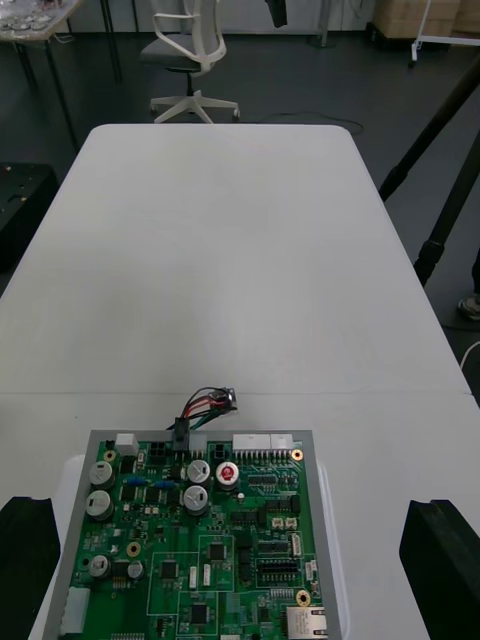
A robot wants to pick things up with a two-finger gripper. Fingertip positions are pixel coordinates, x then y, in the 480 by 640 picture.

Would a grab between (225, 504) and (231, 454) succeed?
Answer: Yes

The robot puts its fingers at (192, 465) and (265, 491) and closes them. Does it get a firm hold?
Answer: No

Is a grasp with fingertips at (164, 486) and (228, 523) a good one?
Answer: Yes

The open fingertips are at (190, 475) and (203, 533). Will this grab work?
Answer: No

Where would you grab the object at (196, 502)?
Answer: [[168, 502], [225, 503]]

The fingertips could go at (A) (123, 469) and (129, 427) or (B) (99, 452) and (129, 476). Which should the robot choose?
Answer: A

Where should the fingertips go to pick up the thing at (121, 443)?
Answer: [[105, 479], [149, 419]]

